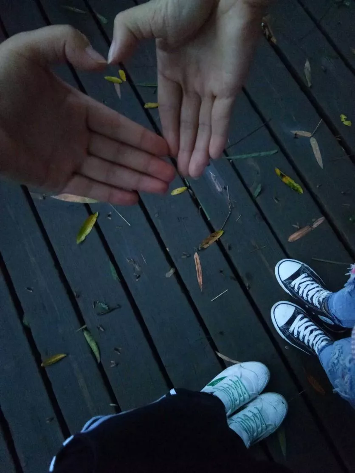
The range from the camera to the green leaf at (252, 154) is 1.30m.
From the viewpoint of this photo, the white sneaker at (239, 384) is 1.16m away.
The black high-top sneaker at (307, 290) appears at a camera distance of 1.22m.
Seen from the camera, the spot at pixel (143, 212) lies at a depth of 1.27m.
